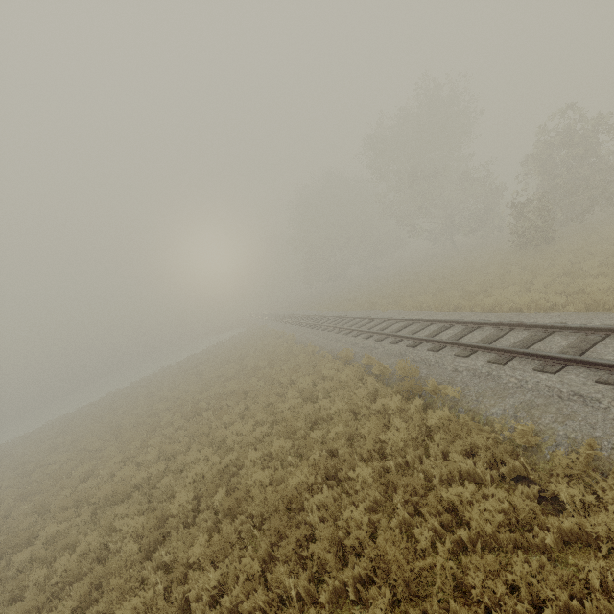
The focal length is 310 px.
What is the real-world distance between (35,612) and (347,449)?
7507 millimetres

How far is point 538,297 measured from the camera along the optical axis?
1166cm

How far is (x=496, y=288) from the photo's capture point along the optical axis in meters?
15.2

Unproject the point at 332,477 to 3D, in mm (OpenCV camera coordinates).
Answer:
(600, 4017, 7242)

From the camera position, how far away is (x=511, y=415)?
20.8 ft

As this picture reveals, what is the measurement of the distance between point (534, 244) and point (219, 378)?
22.5m

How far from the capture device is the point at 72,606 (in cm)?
629

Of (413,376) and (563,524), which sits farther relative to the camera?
(413,376)

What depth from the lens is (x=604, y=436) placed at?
4.97 metres

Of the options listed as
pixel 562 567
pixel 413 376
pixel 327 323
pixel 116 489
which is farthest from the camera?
pixel 327 323

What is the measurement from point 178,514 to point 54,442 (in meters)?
22.9

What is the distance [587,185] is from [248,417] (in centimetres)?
2379

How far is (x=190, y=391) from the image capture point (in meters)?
19.9

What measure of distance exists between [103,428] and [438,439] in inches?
839

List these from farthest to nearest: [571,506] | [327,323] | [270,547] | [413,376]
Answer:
[327,323], [413,376], [270,547], [571,506]

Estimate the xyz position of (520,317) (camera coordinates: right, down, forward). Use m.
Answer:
(7.37, 0.35, 10.59)

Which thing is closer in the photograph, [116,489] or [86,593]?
[86,593]

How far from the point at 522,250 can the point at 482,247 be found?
29.4 feet

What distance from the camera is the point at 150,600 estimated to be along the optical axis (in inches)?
223

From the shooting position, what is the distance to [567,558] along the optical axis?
13.4 ft

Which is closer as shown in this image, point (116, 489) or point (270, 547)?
point (270, 547)
